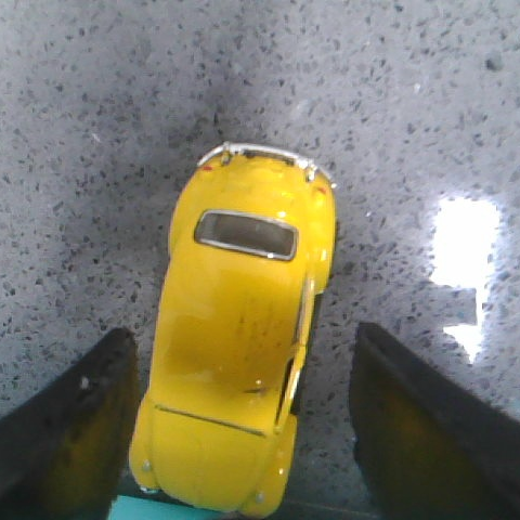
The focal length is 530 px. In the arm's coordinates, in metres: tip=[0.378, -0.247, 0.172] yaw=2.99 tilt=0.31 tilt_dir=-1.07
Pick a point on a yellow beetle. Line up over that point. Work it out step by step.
Yellow beetle: pixel (251, 237)
Where the gripper would land: (250, 360)
Gap right in the picture ≈ -0.001 m
Gap up in the picture ≈ 0.031 m
Picture right, in the arm's axes = (cos(yaw), sin(yaw)) = (cos(2.99), sin(2.99)) = (-0.989, 0.151)
Picture up, in the arm's axes = (-sin(yaw), cos(yaw)) = (-0.151, -0.989)
Move = gap right × picture right + gap up × picture up = -0.001 × (-0.989, 0.151) + 0.031 × (-0.151, -0.989) = (-0.004, -0.031) m
Target = tip + move = (0.378, -0.247) + (-0.004, -0.031) = (0.374, -0.278) m
Length of the move = √((-0.004)² + (-0.031)²) = 0.031 m
Lined up already (within 0.02 m)? 0.031 ≥ 0.02, so no
